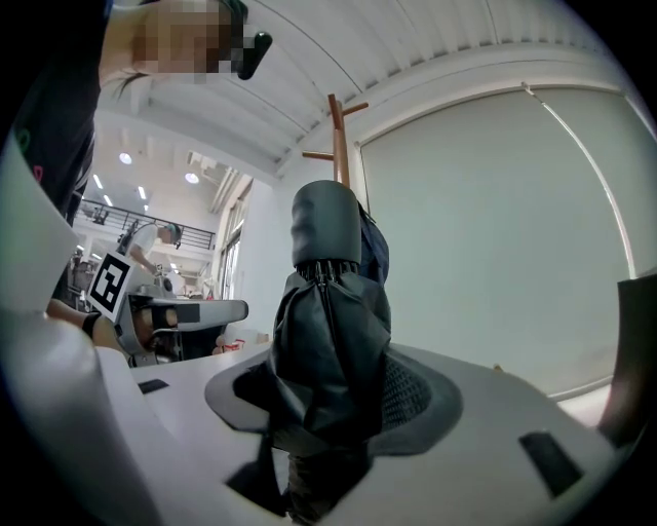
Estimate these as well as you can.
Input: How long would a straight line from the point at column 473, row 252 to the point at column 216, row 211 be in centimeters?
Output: Roughly 805.0 centimeters.
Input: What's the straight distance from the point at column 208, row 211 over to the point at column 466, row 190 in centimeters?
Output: About 801.5 centimeters apart.
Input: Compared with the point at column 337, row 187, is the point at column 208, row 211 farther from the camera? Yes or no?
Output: yes
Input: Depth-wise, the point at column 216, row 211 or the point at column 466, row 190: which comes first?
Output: That would be the point at column 466, row 190.
